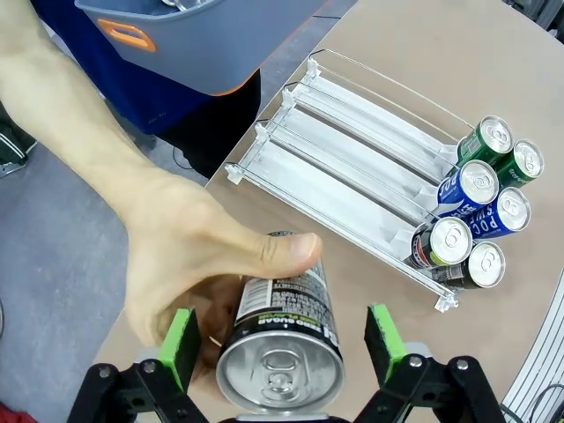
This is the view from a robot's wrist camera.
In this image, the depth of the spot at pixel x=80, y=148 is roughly 19.3 centimeters.
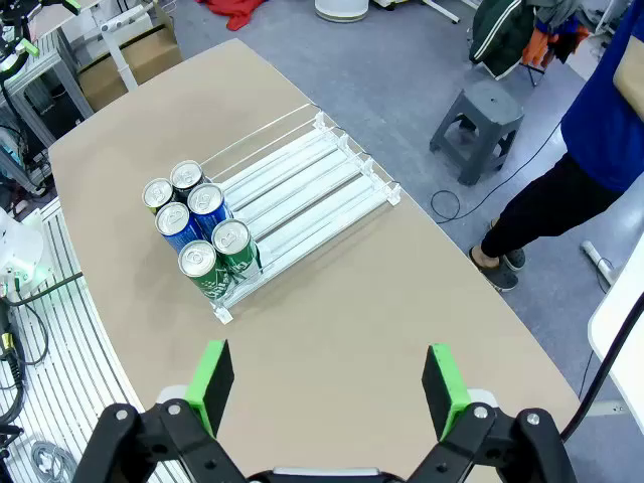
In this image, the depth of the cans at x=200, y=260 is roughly 45.3 centimeters.
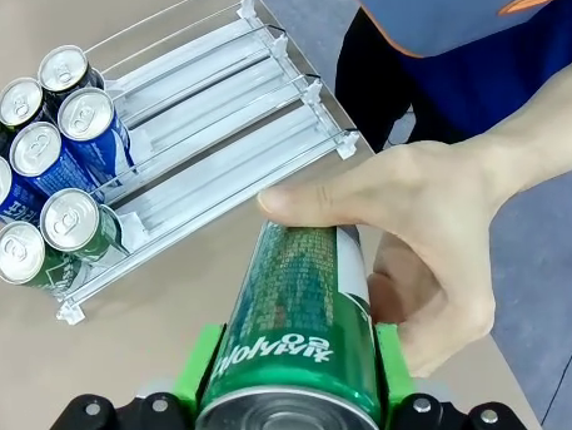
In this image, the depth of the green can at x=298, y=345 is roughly 10.6 centimeters.
